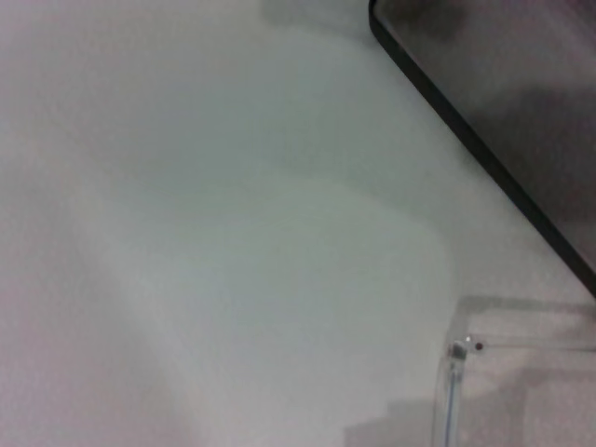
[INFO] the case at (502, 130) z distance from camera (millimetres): 229
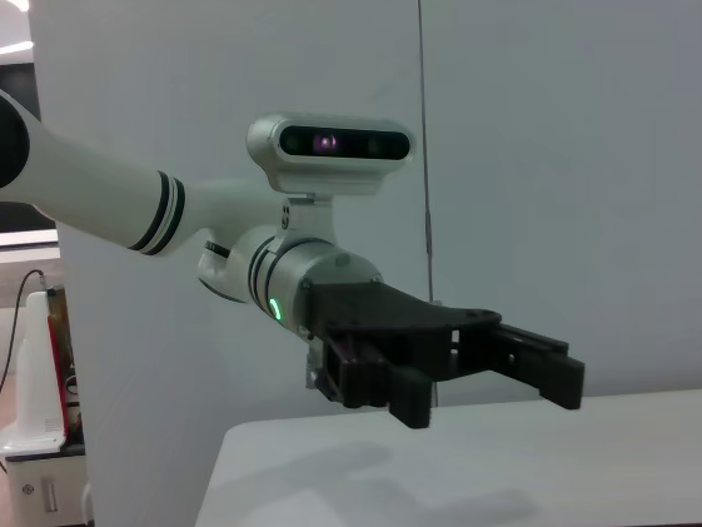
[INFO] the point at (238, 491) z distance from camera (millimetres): 582
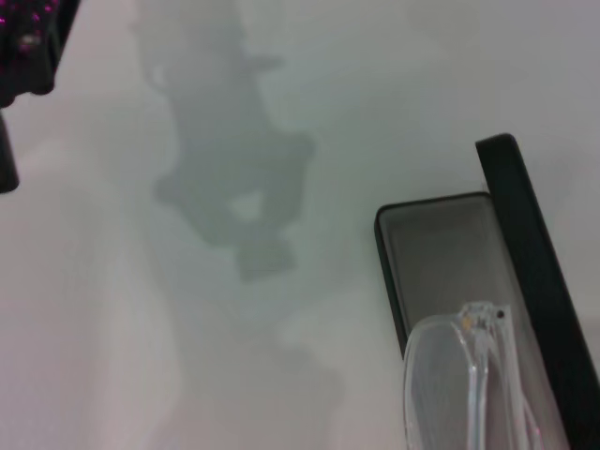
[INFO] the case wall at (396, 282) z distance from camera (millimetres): 296
